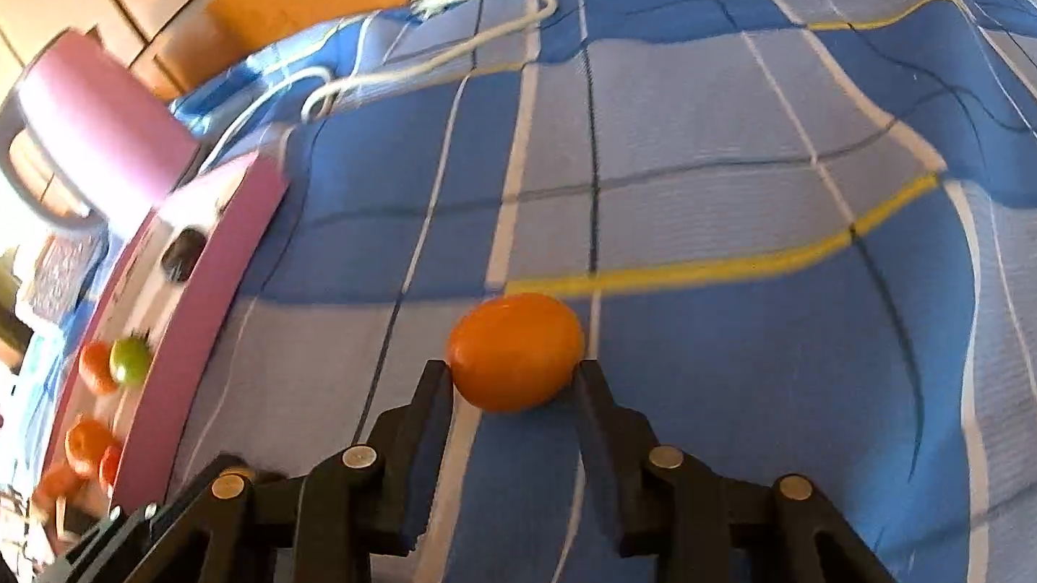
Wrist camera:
<question>For a two-finger grasp, how wide is the orange seen at 518,347? Answer in inches.</question>
<answer>1.5 inches</answer>
<question>How far is the orange seen at 518,347 from where the picture was taken? Answer in inches.</question>
<answer>4.5 inches</answer>
